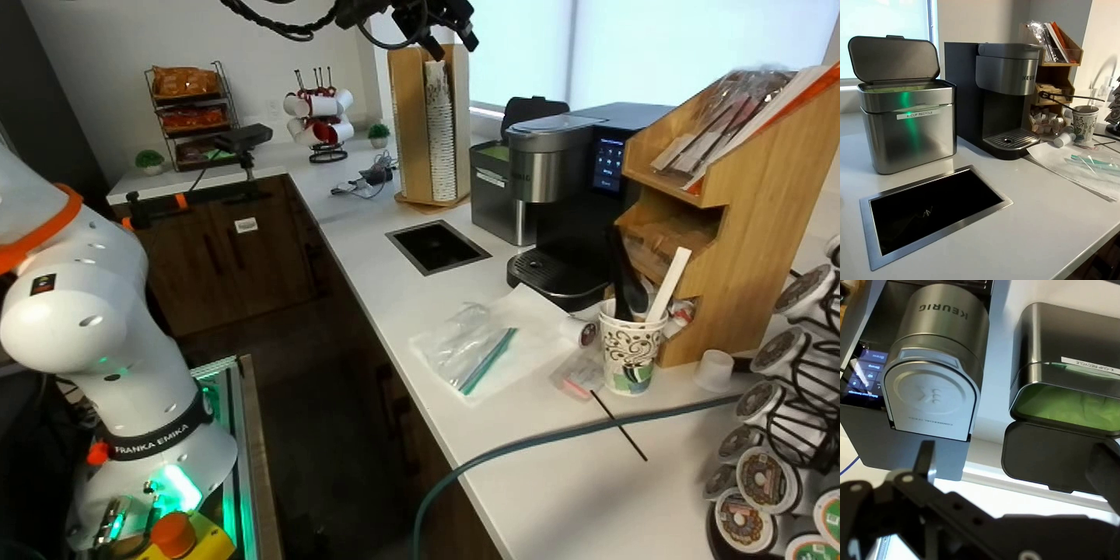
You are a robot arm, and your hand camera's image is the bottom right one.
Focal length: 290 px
How far back from the lens is the spot at pixel x=959, y=505? Answer: 4 inches
What depth would a depth sensor at the camera report for the spot at pixel x=1098, y=330? Answer: 23 inches
camera to the lid at x=1049, y=455 distance pls Answer: 21 inches
What distance is the spot at pixel x=914, y=445 from the camera at? Answer: 18 inches
What distance is there between the lid at x=1049, y=455 and the spot at pixel x=959, y=505? Answer: 19 inches
